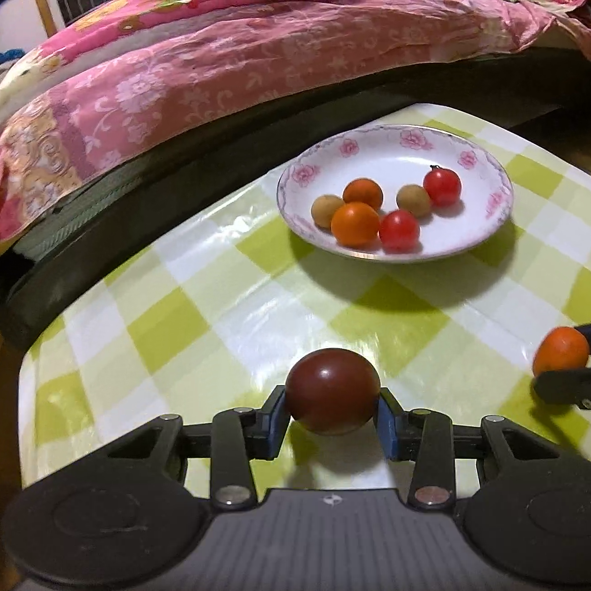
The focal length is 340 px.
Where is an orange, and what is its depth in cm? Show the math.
Position in the image: (355, 222)
Endpoints: (331, 225), (379, 225)
Size in the image = 379 - 331 = 48 px
Real size ≈ 3.2 cm
Distance = focal length · real size / size in the image = 340 · 3.2 / 48 = 22.7 cm
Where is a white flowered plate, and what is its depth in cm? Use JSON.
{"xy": [396, 157], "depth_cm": 28.8}
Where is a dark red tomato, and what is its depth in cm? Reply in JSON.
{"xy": [441, 183], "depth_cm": 23.1}
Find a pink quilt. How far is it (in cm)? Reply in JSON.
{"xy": [141, 72], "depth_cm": 20.3}
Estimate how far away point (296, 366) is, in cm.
13.5
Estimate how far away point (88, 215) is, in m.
0.250
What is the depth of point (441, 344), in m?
0.190
